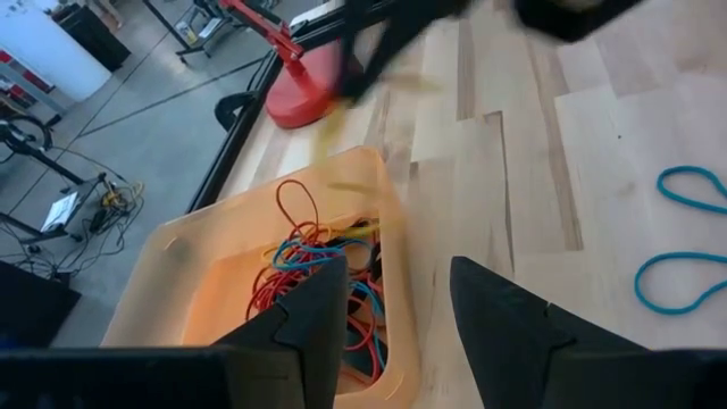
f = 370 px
Operator: Is the spot at pixel (382, 337) nearer to the point the photo was taken from than the spot at pixel (266, 285)? Format: JSON
Robot: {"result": true}
Operator: What is the distance between the camera and the spot at pixel (32, 248)? Measure in centimetres. Format: JSON
Robot: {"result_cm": 273.4}
Operator: Guess how far the spot at pixel (50, 34) is from the lens. Measure in centimetres. Format: JSON
Robot: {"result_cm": 375.3}
Operator: Is the spot at pixel (675, 156) in front of the spot at pixel (464, 323), as seen from the camera? Format: JSON
Robot: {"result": false}
Operator: How far back from the lens is the spot at pixel (490, 122)? Measure in centimetres. Format: JSON
Robot: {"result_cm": 33.6}
